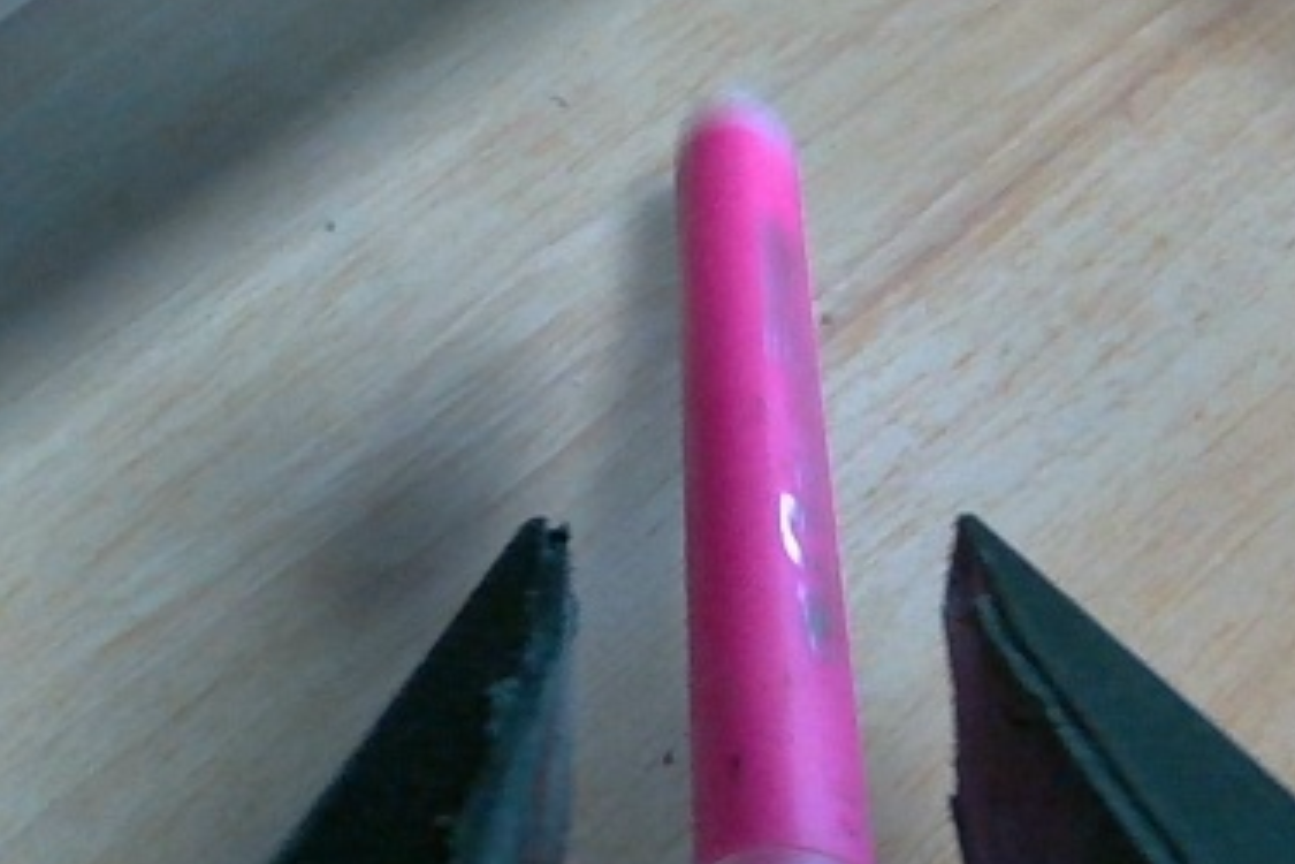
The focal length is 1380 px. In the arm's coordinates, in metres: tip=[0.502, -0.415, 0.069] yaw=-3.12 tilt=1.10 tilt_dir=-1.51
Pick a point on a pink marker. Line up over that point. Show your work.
Pink marker: at (764, 855)
Where the gripper would land: (713, 773)
Error right in the picture ≈ 0.005 m
Error up in the picture ≈ -0.009 m
Picture right, in the arm's axes = (cos(yaw), sin(yaw)) = (cos(-3.12), sin(-3.12)) = (-1.000, -0.022)
Picture up, in the arm's axes = (-sin(yaw), cos(yaw)) = (0.022, -1.000)
Move = error right × picture right + error up × picture up = 0.005 × (-1.000, -0.022) + (-0.009) × (0.022, -1.000) = (-0.005, 0.009) m
Target = tip + move = (0.502, -0.415) + (-0.005, 0.009) = (0.497, -0.406) m
Distance to move = √((-0.005)² + 0.009²) = 0.010 m
Lined up already (within 0.02 m)? 0.010 < 0.02, so yes
